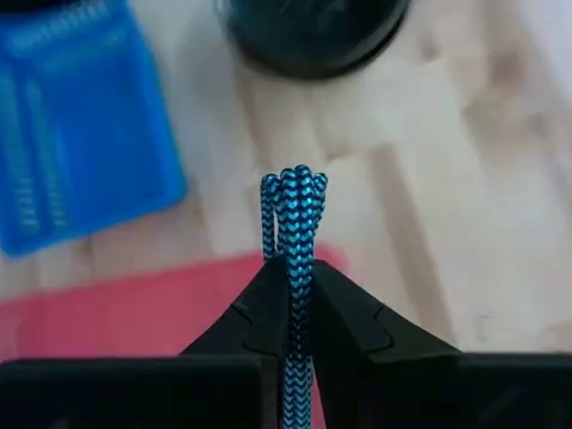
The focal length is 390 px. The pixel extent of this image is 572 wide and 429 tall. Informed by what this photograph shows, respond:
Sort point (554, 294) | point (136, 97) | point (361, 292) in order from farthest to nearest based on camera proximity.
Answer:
1. point (136, 97)
2. point (554, 294)
3. point (361, 292)

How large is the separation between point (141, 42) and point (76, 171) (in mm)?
109

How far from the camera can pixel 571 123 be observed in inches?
9.18

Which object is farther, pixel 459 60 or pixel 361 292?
pixel 459 60

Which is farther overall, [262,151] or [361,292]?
[262,151]

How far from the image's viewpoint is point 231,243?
256 millimetres

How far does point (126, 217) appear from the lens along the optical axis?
0.686 feet

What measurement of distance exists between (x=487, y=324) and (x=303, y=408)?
178 mm

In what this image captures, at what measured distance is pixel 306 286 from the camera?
9.3 centimetres

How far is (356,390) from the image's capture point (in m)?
0.07

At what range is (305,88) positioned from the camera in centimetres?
25.9

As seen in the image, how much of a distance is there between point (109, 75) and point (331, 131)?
0.561ft

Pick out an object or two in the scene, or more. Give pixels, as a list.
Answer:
- blue-and-black braided cord [294, 209]

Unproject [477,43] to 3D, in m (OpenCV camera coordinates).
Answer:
(0.119, -0.107, 0.246)

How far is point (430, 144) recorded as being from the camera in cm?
24.4

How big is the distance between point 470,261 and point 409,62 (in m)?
0.13

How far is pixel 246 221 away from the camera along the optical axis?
0.839 ft

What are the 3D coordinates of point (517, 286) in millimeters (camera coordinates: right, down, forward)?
(133, 41, 229)
